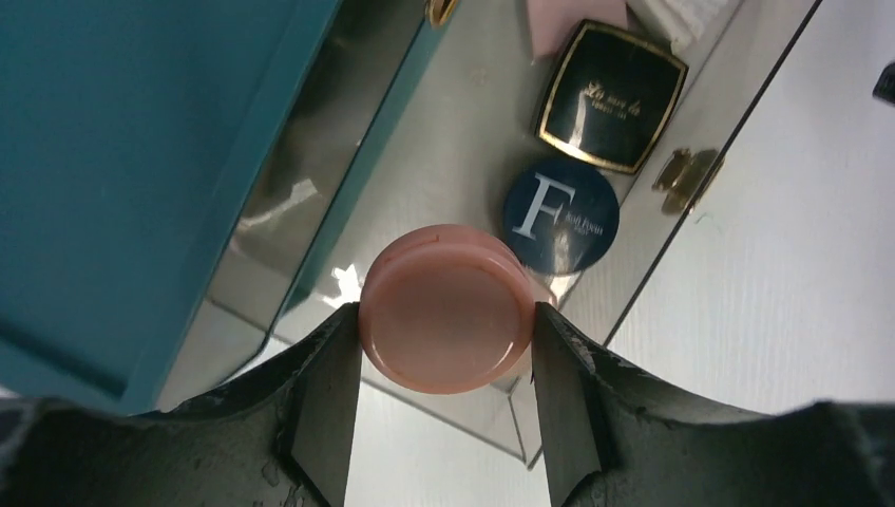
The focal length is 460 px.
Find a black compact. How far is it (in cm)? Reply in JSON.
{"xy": [616, 81], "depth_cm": 23.0}
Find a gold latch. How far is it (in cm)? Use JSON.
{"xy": [688, 168], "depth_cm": 22.3}
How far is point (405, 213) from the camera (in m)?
0.274
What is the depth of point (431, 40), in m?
0.256
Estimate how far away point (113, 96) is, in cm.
11.1
